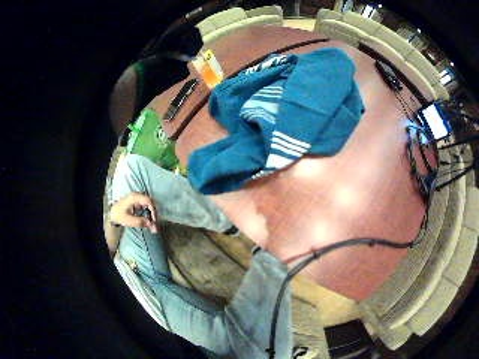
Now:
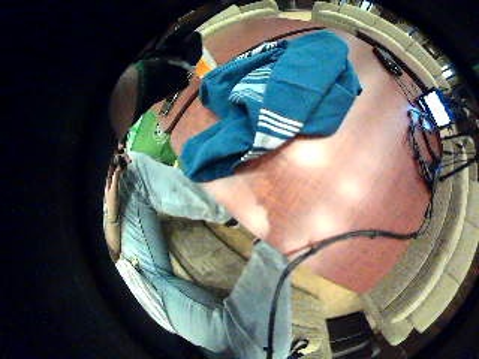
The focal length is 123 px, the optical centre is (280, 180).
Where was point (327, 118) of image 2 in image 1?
[332, 139]
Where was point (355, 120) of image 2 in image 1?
[357, 139]
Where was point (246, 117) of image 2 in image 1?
[257, 136]
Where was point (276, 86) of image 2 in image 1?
[287, 107]
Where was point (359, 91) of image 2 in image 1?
[363, 111]
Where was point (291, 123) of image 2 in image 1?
[299, 144]
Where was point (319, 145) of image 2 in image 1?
[323, 164]
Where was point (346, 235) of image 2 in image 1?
[346, 244]
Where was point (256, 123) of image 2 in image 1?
[269, 144]
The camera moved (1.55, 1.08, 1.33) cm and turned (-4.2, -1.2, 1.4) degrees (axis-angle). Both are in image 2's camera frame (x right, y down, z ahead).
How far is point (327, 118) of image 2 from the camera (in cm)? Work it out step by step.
Same point in image 1: (332, 139)
Lens distortion: too large to triangulate
Depth by eye ≈ 15.3 cm
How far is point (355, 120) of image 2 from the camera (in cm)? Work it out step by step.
Same point in image 1: (357, 139)
Lens distortion: too large to triangulate
Depth by eye ≈ 16.7 cm
